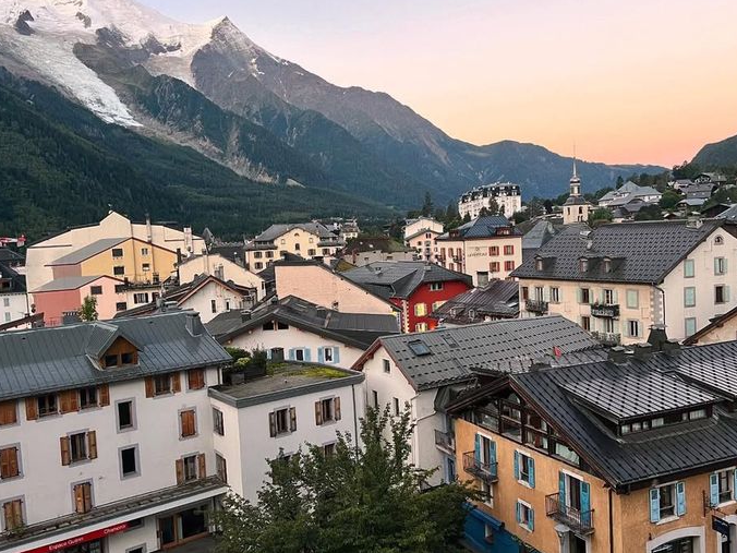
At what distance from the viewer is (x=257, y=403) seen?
115 ft

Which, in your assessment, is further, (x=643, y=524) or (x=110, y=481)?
(x=110, y=481)

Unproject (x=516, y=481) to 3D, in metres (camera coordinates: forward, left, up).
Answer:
(29.24, -6.53, -9.08)

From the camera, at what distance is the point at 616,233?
60463mm

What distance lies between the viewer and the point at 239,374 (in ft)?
130

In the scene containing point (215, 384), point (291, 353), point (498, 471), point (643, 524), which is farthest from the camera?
point (291, 353)

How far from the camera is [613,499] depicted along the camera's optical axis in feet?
78.8

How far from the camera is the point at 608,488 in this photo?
2391cm

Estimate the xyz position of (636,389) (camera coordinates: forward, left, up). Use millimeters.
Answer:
(27386, -11079, -4701)

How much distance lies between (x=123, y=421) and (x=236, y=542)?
43.6 feet

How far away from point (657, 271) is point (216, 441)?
37.1 m

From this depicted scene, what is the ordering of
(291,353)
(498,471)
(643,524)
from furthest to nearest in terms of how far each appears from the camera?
(291,353) > (498,471) > (643,524)

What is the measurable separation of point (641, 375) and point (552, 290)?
34566mm

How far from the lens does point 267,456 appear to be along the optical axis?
35.7 metres

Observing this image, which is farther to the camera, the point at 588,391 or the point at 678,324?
the point at 678,324

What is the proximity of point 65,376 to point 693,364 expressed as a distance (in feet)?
101

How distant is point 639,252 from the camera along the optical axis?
56.5 metres

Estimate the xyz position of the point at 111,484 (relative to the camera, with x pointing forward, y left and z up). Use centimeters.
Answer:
(3421, 1340, -1087)

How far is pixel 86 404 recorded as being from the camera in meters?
33.9

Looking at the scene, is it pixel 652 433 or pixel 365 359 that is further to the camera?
pixel 365 359

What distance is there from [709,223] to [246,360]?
3987cm

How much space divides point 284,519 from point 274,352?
82.5 feet

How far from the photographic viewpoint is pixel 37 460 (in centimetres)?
3222
